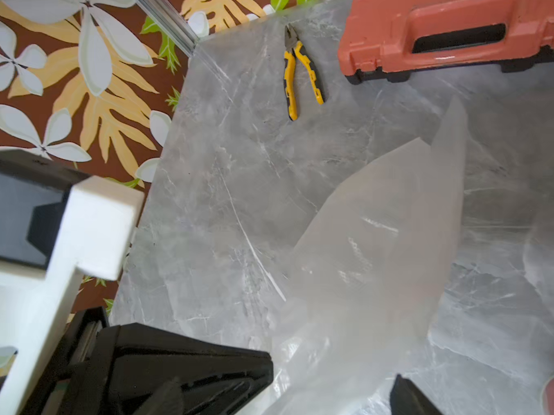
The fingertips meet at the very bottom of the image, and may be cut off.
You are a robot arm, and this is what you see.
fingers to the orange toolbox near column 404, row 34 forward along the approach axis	31.8 cm
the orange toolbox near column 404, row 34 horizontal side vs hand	right
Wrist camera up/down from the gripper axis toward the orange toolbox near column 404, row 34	up
